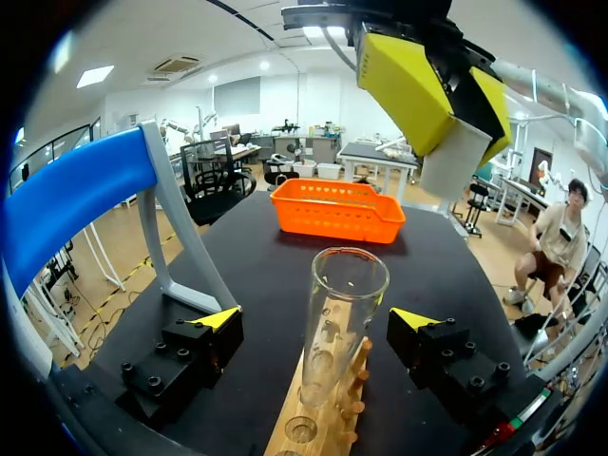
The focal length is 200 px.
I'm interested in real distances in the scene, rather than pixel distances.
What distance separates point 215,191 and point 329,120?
13.038 ft

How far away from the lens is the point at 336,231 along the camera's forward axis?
1.431ft

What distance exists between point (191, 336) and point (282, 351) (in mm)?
195

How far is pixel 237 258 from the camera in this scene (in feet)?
1.249

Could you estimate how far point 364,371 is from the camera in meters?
0.137

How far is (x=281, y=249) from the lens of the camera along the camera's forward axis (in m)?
0.412

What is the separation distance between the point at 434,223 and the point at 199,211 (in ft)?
4.598

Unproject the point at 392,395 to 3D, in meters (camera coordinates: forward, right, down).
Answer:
(0.167, 0.093, 0.185)

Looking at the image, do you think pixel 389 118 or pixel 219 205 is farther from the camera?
pixel 389 118

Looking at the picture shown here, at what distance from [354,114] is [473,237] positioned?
12.947 feet

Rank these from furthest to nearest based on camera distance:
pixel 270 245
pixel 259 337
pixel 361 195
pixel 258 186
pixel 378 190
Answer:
1. pixel 258 186
2. pixel 378 190
3. pixel 361 195
4. pixel 270 245
5. pixel 259 337

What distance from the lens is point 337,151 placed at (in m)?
3.895

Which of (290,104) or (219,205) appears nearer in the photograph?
(219,205)

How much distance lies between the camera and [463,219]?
2.369 meters

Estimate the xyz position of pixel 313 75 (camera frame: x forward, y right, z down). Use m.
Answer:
(3.835, 0.001, -4.029)

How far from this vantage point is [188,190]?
130.4 cm

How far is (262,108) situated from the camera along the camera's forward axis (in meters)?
4.530

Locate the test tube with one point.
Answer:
(345, 304)
